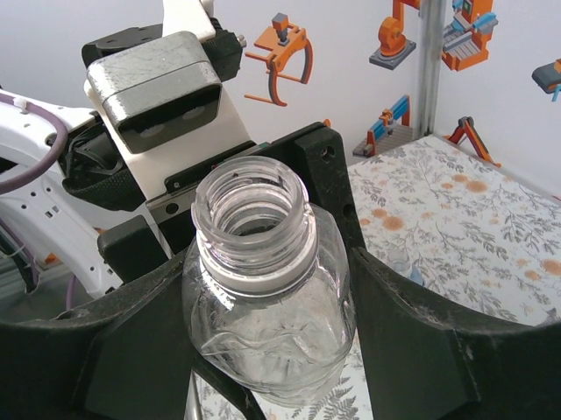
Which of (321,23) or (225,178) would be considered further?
(321,23)

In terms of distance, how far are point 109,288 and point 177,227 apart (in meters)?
0.36

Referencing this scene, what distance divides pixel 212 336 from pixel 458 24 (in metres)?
0.87

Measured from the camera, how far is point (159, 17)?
0.60 m

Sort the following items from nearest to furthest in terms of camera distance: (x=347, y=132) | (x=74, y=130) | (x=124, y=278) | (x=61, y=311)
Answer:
(x=124, y=278) < (x=74, y=130) < (x=61, y=311) < (x=347, y=132)

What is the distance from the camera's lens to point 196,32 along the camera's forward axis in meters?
0.13

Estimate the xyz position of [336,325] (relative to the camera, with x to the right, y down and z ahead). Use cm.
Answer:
(1.9, 4.1, 12.0)

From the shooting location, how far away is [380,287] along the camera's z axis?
0.329ft

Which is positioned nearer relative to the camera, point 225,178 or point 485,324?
point 485,324

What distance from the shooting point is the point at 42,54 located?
1.906ft

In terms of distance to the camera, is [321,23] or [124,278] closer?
[124,278]

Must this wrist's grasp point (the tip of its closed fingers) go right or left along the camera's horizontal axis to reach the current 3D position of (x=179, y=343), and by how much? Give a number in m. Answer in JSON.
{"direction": "left", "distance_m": 0.031}

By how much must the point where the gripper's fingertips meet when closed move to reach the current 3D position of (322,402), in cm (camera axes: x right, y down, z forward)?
(5.4, 23.6, 30.1)

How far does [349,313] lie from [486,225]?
2.009 ft

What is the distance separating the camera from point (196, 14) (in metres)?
0.13

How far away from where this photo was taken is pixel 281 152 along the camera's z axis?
6.62 inches

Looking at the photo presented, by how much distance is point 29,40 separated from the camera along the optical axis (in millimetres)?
566

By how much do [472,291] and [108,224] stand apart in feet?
2.43

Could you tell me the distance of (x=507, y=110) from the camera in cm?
71.1

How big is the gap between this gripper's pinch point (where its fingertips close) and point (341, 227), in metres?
0.04

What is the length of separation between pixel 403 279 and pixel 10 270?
969 mm

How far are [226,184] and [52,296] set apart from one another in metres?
0.77

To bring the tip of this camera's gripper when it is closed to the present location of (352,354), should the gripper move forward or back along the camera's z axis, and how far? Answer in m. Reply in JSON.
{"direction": "forward", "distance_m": 0.342}

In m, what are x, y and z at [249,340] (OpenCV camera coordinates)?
(-0.011, 0.043, 0.113)

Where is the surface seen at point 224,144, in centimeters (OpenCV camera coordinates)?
(-2.8, -3.1, 17.0)

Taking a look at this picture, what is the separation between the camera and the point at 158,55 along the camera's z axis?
122mm

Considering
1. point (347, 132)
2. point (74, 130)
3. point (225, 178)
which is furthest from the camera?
point (347, 132)
